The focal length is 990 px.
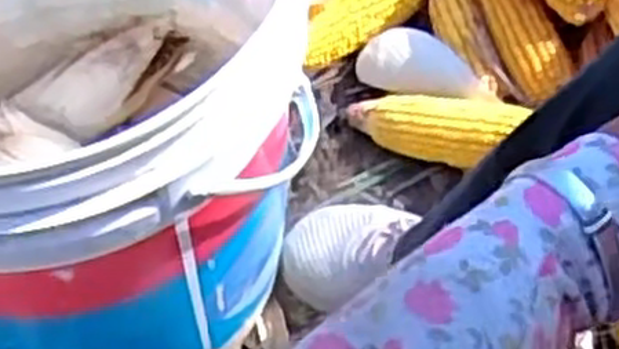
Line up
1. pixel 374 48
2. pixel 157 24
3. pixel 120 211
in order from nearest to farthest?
1. pixel 120 211
2. pixel 157 24
3. pixel 374 48

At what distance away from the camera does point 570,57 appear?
32.53 inches

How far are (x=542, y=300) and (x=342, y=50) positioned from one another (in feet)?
2.144

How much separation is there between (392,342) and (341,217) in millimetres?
555

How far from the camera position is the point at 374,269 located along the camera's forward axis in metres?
0.758

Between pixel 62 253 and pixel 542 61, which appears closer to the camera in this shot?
pixel 62 253

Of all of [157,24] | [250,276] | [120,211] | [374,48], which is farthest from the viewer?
[374,48]

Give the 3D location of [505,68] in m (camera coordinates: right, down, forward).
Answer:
(0.170, -0.092, 0.851)

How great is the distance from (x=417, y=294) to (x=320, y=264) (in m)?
0.510

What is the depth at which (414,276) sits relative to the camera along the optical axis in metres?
0.287

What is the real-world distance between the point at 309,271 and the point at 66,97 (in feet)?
0.767

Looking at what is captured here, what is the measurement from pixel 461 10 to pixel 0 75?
391 mm

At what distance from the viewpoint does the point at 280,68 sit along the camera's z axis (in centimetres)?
51.5

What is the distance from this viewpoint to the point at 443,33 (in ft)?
2.917

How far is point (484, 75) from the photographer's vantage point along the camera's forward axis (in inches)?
33.68

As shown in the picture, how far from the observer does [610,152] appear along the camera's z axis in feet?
0.987

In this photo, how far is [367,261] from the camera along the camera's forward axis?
30.03 inches

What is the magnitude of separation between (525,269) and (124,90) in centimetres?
57.3

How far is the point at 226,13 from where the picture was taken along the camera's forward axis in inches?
28.97

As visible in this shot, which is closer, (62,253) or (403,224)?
(62,253)

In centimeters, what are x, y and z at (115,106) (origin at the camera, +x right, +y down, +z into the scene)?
(-15.1, -5.4, 80.4)

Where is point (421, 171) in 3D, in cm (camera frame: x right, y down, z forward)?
(9.8, -0.2, 87.2)

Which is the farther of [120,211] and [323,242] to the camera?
[323,242]
